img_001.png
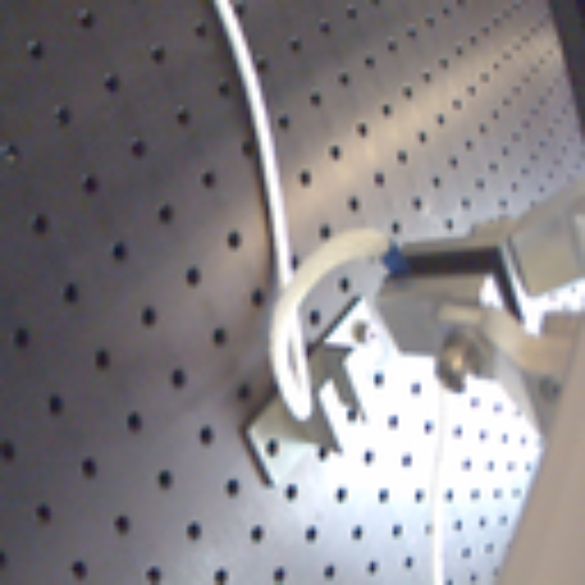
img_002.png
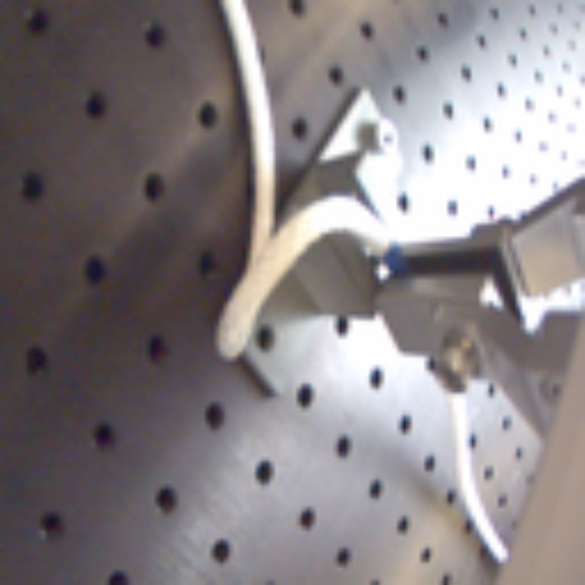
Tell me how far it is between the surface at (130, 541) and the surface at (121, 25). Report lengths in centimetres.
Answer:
11.0 centimetres
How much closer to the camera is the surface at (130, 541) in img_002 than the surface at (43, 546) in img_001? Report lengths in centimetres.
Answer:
3.9 centimetres
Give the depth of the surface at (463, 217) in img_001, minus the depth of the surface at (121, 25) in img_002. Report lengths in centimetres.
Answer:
19.8 centimetres
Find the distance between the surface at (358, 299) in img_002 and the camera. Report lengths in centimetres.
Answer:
14.0 centimetres
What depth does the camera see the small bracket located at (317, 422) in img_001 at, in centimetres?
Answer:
22.2 centimetres
